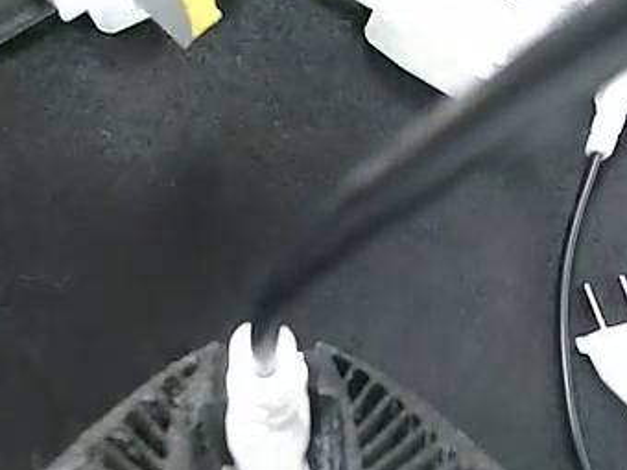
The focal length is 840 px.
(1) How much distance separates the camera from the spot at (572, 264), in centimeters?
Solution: I'd estimate 25 cm.
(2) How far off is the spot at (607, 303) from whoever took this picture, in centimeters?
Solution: It's about 25 cm away.
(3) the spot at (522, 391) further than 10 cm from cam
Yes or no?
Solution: Yes.
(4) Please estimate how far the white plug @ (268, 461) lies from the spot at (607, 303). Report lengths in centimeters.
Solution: Somewhere around 16 cm.
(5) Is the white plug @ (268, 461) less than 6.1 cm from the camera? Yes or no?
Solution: No.
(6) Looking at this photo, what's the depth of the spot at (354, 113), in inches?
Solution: 10 in or so.
